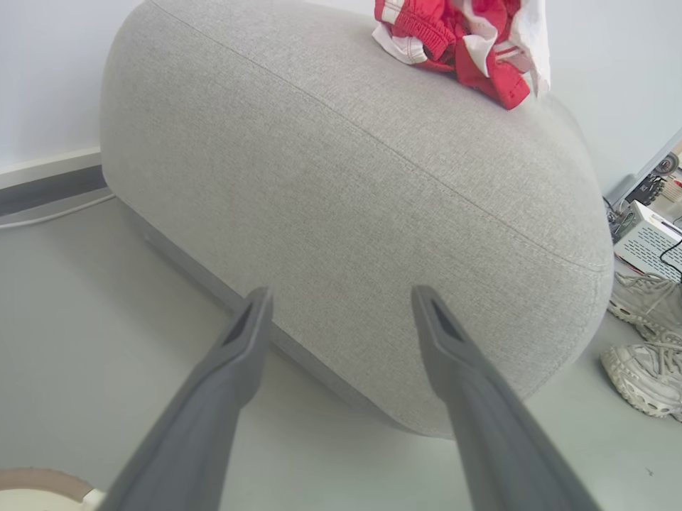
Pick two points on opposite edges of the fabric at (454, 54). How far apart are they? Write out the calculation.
Physical size: about 15.9 cm
Opposite edges: (390, 54), (548, 54)
Apparent size = 548 - 390 = 158 px
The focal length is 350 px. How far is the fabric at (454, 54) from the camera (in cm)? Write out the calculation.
Distance from the camera = focal length * physical size / apparent size = 350 * 15.9 / 158 = 35.2 cm
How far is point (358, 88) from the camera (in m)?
0.299
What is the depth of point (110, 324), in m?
0.429
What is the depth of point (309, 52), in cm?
31.4
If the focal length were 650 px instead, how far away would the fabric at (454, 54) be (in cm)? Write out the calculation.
Distance from the camera = focal length * physical size / apparent size = 650 * 15.9 / 158 = 65.4 cm
